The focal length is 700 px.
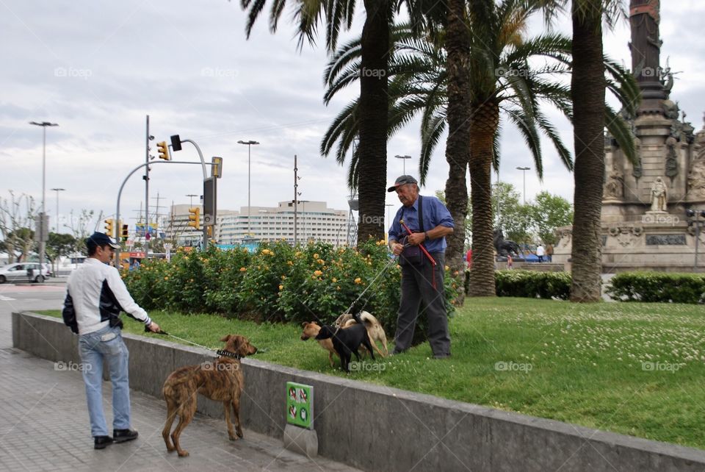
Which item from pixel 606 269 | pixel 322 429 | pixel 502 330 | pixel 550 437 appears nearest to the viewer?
pixel 550 437

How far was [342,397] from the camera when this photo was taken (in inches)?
230

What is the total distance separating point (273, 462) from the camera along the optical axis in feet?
19.2

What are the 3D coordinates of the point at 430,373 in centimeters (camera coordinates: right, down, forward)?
(69, 121, 612)

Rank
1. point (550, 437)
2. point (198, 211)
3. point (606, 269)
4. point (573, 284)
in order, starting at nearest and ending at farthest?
point (550, 437) < point (573, 284) < point (198, 211) < point (606, 269)

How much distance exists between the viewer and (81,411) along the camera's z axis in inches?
310

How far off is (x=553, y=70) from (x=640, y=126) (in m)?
21.9

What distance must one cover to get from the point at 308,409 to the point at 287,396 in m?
0.35

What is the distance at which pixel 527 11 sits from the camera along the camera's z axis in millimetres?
17375

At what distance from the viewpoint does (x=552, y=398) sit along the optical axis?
5133 mm

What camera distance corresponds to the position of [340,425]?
19.2ft

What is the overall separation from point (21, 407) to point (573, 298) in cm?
1185

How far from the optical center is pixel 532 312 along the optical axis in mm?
11828

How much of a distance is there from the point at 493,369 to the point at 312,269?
473cm

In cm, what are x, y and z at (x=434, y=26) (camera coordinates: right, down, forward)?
(208, -532, 1770)

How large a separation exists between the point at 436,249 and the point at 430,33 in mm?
12275

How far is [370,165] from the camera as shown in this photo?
15.5 m

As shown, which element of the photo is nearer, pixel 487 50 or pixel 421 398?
pixel 421 398

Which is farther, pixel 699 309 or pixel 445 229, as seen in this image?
pixel 699 309

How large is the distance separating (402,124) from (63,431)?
16.3 metres

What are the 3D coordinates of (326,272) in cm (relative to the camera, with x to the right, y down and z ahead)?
(-37, 51, 980)

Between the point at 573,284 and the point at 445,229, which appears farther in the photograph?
the point at 573,284

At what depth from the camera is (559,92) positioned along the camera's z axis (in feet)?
64.7
